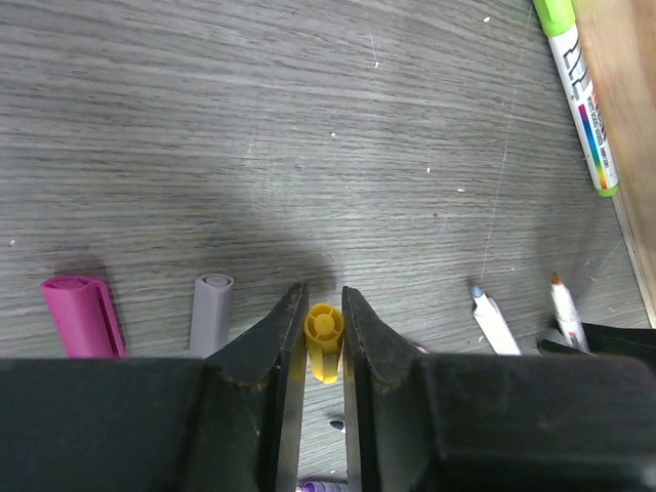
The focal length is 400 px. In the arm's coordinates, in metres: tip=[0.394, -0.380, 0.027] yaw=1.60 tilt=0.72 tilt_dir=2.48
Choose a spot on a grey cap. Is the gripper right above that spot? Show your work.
Grey cap: at (212, 287)
Going straight down, the gripper lands at: (315, 287)
Gap right in the image ≈ -0.040 m
Gap up in the image ≈ 0.011 m
Image right, in the arm's axes = (cos(yaw), sin(yaw)) = (cos(1.60), sin(1.60)) = (-0.029, 1.000)
Image up, in the arm's axes = (-sin(yaw), cos(yaw)) = (-1.000, -0.029)
Move = gap right × image right + gap up × image up = -0.040 × (-0.029, 1.000) + 0.011 × (-1.000, -0.029) = (-0.010, -0.040) m
Target = tip + move = (0.394, -0.380) + (-0.010, -0.040) = (0.384, -0.420) m
Distance to move = √((-0.010)² + (-0.040)²) = 0.041 m
Lined up (within 0.02 m)? 0.041 ≥ 0.02, so no
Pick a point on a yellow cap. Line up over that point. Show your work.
Yellow cap: at (324, 322)
Going straight down, the gripper lands at: (315, 287)
Gap right in the image ≈ -0.013 m (measured in the arm's xy plane; from this camera angle, the point appears right of the landing spot)
Gap up in the image ≈ 0.003 m
Image right, in the arm's axes = (cos(yaw), sin(yaw)) = (cos(1.60), sin(1.60)) = (-0.029, 1.000)
Image up, in the arm's axes = (-sin(yaw), cos(yaw)) = (-1.000, -0.029)
Move = gap right × image right + gap up × image up = -0.013 × (-0.029, 1.000) + 0.003 × (-1.000, -0.029) = (-0.003, -0.013) m
Target = tip + move = (0.394, -0.380) + (-0.003, -0.013) = (0.391, -0.393) m
Distance to move = √((-0.003)² + (-0.013)²) = 0.013 m
Already lined up (within 0.02 m)? 0.013 < 0.02, so yes
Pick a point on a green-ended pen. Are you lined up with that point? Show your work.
Green-ended pen: at (588, 127)
Going straight down, the gripper lands at: (315, 287)
Gap right in the image ≈ 0.134 m
Gap up in the image ≈ 0.057 m
Image right, in the arm's axes = (cos(yaw), sin(yaw)) = (cos(1.60), sin(1.60)) = (-0.029, 1.000)
Image up, in the arm's axes = (-sin(yaw), cos(yaw)) = (-1.000, -0.029)
Move = gap right × image right + gap up × image up = 0.134 × (-0.029, 1.000) + 0.057 × (-1.000, -0.029) = (-0.061, 0.132) m
Target = tip + move = (0.394, -0.380) + (-0.061, 0.132) = (0.333, -0.248) m
Distance to move = √((-0.061)² + 0.132²) = 0.145 m
Lined up (within 0.02 m)? 0.145 ≥ 0.02, so no
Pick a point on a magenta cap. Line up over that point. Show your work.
Magenta cap: at (78, 301)
Going straight down, the gripper lands at: (315, 287)
Gap right in the image ≈ -0.076 m
Gap up in the image ≈ 0.016 m (measured in the arm's xy plane; from this camera angle, the point appears below the landing spot)
Image right, in the arm's axes = (cos(yaw), sin(yaw)) = (cos(1.60), sin(1.60)) = (-0.029, 1.000)
Image up, in the arm's axes = (-sin(yaw), cos(yaw)) = (-1.000, -0.029)
Move = gap right × image right + gap up × image up = -0.076 × (-0.029, 1.000) + 0.016 × (-1.000, -0.029) = (-0.014, -0.076) m
Target = tip + move = (0.394, -0.380) + (-0.014, -0.076) = (0.380, -0.456) m
Distance to move = √((-0.014)² + (-0.076)²) = 0.077 m
Already lined up (within 0.02 m)? 0.077 ≥ 0.02, so no
